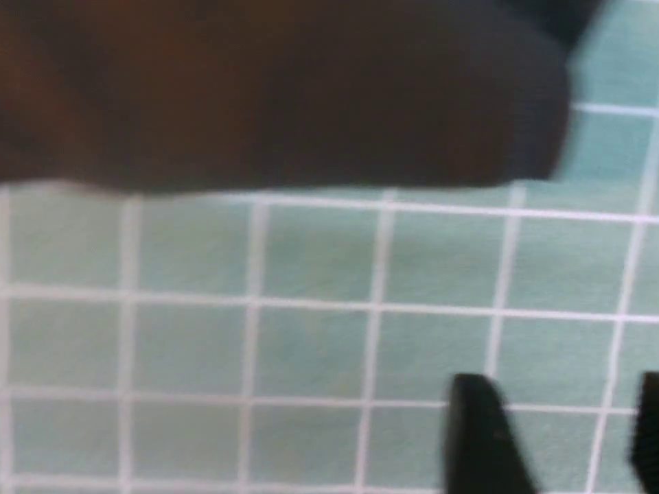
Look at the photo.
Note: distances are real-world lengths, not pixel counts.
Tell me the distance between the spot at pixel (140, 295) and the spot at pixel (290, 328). around 0.058 metres
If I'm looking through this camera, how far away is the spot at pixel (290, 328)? around 0.240 metres
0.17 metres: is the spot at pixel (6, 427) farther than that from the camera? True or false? true
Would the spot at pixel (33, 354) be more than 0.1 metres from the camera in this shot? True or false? true
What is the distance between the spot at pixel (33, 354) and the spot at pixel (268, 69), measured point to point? around 0.140 metres
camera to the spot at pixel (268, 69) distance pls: around 0.221 metres
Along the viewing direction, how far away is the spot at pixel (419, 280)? around 0.237 metres
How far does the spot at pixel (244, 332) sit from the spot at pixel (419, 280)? around 0.070 metres
